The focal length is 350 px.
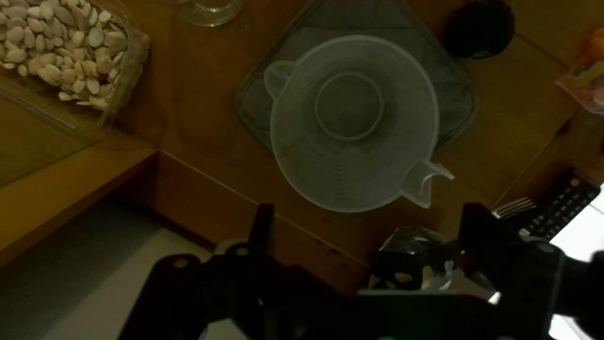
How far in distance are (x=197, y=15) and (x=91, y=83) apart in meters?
0.133

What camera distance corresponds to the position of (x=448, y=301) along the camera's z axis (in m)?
0.094

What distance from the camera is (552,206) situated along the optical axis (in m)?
0.385

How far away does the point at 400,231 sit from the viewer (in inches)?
16.38

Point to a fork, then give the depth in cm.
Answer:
(515, 208), 40.2 cm

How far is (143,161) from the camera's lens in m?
0.395

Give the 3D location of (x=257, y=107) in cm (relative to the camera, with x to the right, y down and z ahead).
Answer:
(-5.3, -7.3, 39.3)

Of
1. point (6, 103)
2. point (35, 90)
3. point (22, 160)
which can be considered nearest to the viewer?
point (22, 160)

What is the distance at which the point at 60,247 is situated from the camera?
1.260ft

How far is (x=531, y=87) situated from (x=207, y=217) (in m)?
0.403

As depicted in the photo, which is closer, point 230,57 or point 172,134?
point 230,57

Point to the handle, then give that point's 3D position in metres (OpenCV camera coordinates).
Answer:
[416,183], at (0.097, 0.010, 0.299)

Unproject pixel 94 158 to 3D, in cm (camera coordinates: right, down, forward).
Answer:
(-21.0, -1.3, 34.8)

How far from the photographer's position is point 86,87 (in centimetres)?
37.0

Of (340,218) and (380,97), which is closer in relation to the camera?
(380,97)

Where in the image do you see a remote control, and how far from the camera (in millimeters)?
[562, 208], 383 millimeters

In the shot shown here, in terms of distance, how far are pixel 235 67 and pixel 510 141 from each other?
31.5cm

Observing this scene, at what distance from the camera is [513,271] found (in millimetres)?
97

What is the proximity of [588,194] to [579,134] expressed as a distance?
0.066 meters

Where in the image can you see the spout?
(278, 77)

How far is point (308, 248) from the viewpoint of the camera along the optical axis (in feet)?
1.471
